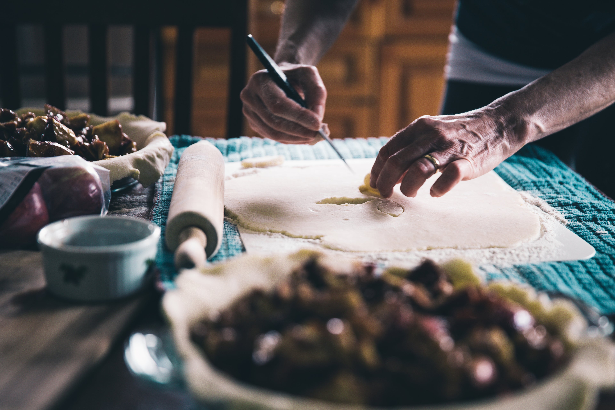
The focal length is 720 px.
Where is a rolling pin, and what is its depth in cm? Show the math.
Position in the image: (197, 206)
Edge pixels: (189, 267), (204, 141)
Size in the image = √((204 - 189)² + (267 - 141)²) = 127 px
Real size ≈ 12.2 cm
Distance from the camera = focal length × real size / size in the image = 720 × 12.2 / 127 = 69.2 cm
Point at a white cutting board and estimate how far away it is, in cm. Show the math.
Position in the image: (289, 244)
Edge pixels: (240, 226), (594, 254)
Size in the image = √((594 - 240)² + (254 - 226)²) = 355 px
Real size ≈ 36.6 cm
Distance from the camera = focal length × real size / size in the image = 720 × 36.6 / 355 = 74.2 cm
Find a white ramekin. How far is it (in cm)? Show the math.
Position in the image: (97, 256)
Edge pixels: (43, 263), (156, 248)
Size in the image = √((156 - 43)² + (263 - 248)²) = 114 px
Real size ≈ 9.4 cm
Distance from the camera = focal length × real size / size in the image = 720 × 9.4 / 114 = 59.4 cm
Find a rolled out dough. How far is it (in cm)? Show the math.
Position in the image: (372, 216)
Edge pixels: (224, 198), (539, 223)
Size in the image = √((539 - 224)² + (223 - 198)²) = 316 px
Real size ≈ 36.4 cm
Distance from the camera = focal length × real size / size in the image = 720 × 36.4 / 316 = 82.9 cm
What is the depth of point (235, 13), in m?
1.226
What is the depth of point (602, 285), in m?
0.670
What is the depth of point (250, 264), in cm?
54.9
